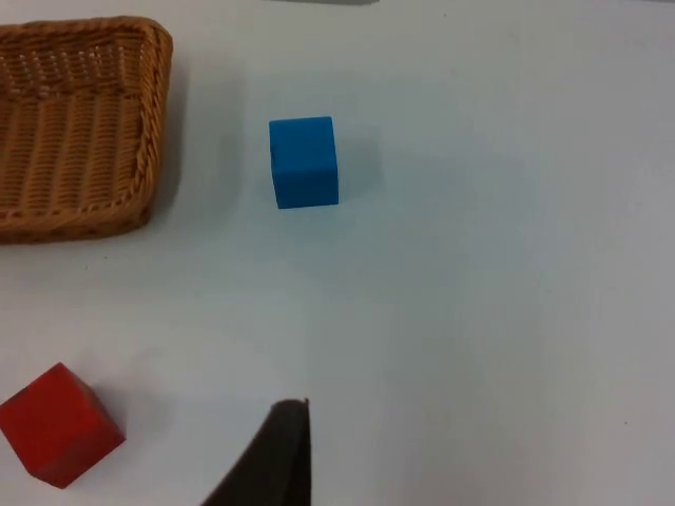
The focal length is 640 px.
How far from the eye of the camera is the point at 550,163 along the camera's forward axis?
1.713 feet

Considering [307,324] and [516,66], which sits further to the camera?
[516,66]

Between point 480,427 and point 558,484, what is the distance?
0.186ft

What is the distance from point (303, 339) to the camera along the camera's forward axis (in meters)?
0.456

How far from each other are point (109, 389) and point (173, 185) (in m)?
0.174

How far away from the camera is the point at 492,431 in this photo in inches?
16.58

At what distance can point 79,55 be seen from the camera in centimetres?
53.8

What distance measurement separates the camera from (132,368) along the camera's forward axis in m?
0.451

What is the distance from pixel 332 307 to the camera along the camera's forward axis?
468 millimetres

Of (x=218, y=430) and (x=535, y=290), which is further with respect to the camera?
(x=535, y=290)

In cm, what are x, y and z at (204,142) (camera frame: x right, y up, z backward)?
(-11.2, 10.9, -54.5)

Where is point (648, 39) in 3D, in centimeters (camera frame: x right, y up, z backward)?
(28.1, 20.9, -58.4)

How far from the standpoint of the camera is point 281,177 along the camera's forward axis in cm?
47.3

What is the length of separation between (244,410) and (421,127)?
278mm

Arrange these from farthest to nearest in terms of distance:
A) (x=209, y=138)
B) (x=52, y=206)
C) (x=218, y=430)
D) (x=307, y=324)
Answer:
(x=209, y=138) > (x=52, y=206) > (x=307, y=324) > (x=218, y=430)

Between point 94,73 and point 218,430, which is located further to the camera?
point 94,73

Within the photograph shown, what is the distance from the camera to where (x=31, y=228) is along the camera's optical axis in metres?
0.439

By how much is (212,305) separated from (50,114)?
0.762ft

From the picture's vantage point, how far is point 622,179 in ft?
1.681

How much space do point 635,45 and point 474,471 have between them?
1.356ft

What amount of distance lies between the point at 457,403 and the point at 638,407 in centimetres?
11.7

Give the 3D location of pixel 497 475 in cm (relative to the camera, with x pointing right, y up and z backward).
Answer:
(10.1, -12.9, -40.8)

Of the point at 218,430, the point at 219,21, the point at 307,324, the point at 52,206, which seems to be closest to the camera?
the point at 218,430
